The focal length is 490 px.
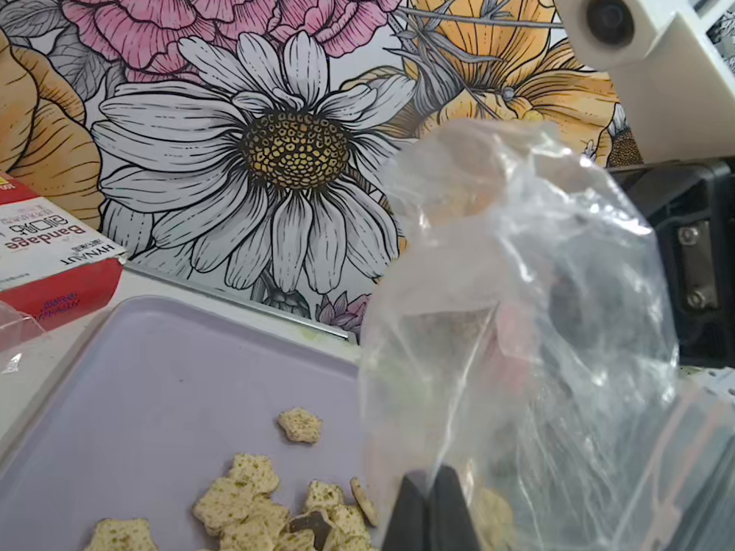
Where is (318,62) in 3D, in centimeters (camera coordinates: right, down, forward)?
(-4.6, -19.8, 48.1)

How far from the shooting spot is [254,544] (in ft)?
0.90

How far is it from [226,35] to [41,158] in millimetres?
197

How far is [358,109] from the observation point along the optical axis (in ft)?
1.66

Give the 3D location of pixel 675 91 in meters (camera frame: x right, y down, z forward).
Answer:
(0.115, -0.064, 0.166)

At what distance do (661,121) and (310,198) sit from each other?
0.40 meters

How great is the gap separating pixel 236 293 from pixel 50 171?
20.0cm

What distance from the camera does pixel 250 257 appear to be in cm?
55.8

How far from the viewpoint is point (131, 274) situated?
0.44 metres

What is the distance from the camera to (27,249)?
1.111 ft

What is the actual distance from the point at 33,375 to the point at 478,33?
453mm

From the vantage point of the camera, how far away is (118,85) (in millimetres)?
469

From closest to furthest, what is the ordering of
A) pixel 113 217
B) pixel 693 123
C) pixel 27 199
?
pixel 693 123 < pixel 27 199 < pixel 113 217

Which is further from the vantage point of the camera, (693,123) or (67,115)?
(67,115)

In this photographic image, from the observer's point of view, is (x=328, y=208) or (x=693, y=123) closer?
(x=693, y=123)

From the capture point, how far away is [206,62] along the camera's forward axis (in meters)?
0.47

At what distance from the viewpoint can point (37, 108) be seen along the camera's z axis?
469 millimetres

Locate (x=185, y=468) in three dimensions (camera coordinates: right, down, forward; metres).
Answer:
(-0.099, 0.100, 0.309)

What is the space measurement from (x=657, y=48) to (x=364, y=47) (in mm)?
366

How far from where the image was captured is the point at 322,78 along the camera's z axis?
488mm

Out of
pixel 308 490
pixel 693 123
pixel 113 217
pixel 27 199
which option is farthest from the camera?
pixel 113 217

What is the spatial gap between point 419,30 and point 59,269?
36.2 cm

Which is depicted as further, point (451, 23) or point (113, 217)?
point (113, 217)
